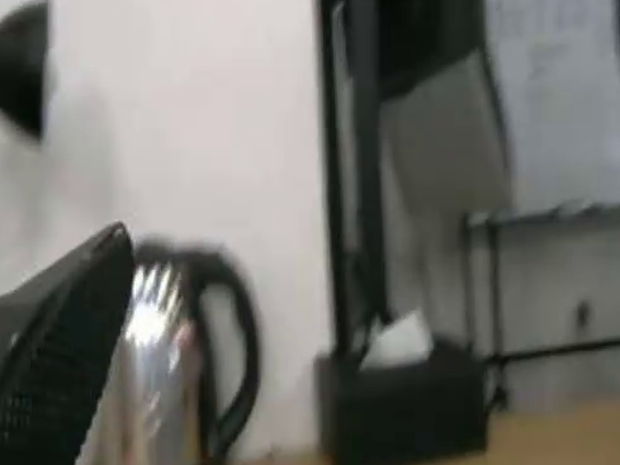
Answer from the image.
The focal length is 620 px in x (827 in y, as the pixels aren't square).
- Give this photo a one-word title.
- Indoors
- Ranking the kettle seen at (162,388) and the spot at (393,18) by distance from the camera, which comes out farther?
- Of the kettle seen at (162,388) and the spot at (393,18), the one with the larger depth is the spot at (393,18).
- 240in — is the spot at (605,374) closer than that to the camera? (yes/no)
- Yes
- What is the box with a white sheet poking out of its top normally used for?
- It looks like a tissue box, which is normally used to hold and dispense tissues.
- Need depth of the spot at (124,454) from the camera.
- From the viewpoint of this photo, the spot at (124,454) is 27.6in away.
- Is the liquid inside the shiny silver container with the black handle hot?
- The photo can't show whether there's any liquid in it or how hot it would be.
- Find the depth of the spot at (181,23).
- Measured from the camera, the spot at (181,23) is 32.2in away.
